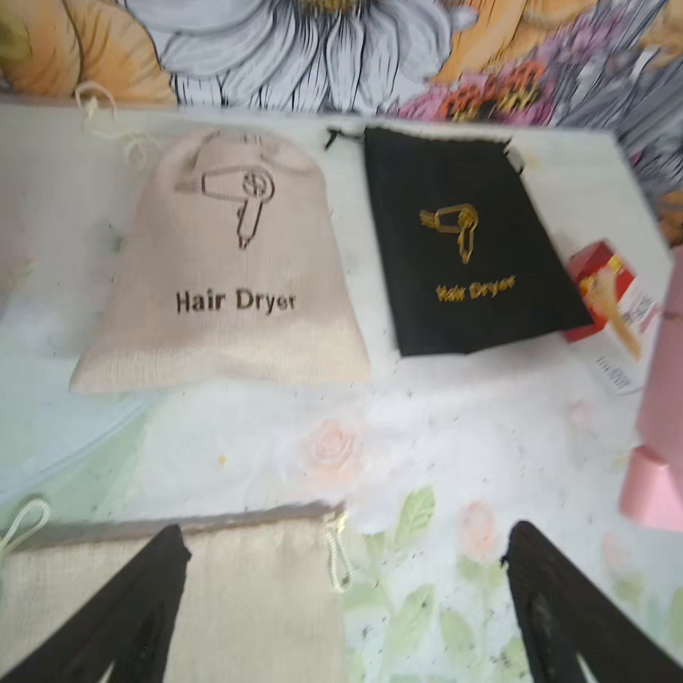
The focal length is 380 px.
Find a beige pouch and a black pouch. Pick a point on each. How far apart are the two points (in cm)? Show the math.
Beige pouch: at (229, 297), depth ≈ 25.7 cm
Black pouch: at (480, 286), depth ≈ 42.1 cm
Difference in the image plane ≈ 22.4 cm
Depth difference = 42.1 − 25.7 = 16.4 cm
Total distance = √(difference in the image plane² + depth difference²) = √(22.4² + 16.4²) = 27.8 cm
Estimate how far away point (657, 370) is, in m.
0.214
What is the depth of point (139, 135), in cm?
35.7
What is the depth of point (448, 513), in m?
0.338
